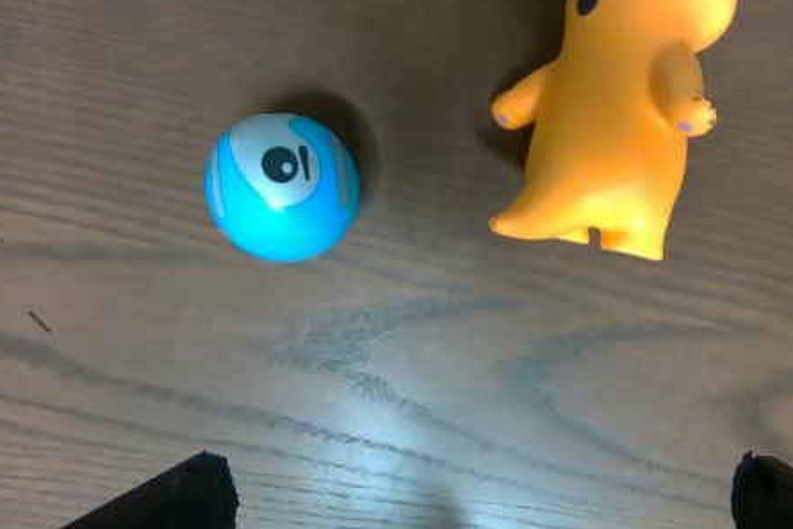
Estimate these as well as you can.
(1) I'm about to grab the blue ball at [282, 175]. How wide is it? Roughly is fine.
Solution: roughly 6 centimeters
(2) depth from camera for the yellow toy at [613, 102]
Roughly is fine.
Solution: Roughly 21 centimeters.
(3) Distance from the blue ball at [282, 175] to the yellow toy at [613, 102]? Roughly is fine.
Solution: Somewhere around 12 centimeters.
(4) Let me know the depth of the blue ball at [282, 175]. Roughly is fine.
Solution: I'd say 21 centimeters.
